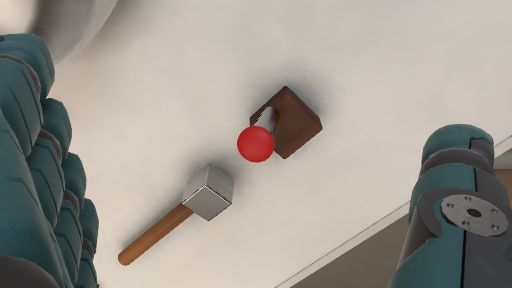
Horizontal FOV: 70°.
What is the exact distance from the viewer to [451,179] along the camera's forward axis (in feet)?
0.42

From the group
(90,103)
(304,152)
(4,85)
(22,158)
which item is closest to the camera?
(22,158)

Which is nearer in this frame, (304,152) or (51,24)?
(51,24)

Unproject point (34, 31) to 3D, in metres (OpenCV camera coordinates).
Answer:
(-0.137, -0.070, 0.227)

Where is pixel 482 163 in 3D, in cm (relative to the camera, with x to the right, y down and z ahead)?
(8.8, 0.8, 14.2)

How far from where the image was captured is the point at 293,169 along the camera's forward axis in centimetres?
47.4

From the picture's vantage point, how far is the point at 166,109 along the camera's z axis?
1.398ft

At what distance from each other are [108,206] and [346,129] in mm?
333

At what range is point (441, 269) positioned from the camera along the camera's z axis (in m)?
0.09

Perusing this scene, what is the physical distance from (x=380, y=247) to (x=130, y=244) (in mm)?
1586

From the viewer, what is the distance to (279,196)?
1.631ft

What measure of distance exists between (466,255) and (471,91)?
38.7 cm

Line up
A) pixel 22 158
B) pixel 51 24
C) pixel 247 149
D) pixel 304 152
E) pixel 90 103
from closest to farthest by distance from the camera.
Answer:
pixel 22 158, pixel 51 24, pixel 247 149, pixel 90 103, pixel 304 152

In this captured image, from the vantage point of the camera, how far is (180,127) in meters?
0.44

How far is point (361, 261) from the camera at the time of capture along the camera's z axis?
189.2 centimetres

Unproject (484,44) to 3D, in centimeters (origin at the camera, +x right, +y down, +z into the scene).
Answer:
(24.4, -10.6, 39.2)

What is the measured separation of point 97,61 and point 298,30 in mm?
217

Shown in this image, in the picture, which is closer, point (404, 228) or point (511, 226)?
point (511, 226)

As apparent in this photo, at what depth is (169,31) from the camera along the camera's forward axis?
0.38 m

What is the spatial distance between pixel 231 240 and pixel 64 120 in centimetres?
41.3

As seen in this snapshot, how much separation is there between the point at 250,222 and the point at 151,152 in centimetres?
17.1

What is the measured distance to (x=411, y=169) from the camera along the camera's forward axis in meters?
0.48

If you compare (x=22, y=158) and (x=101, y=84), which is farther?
(x=101, y=84)
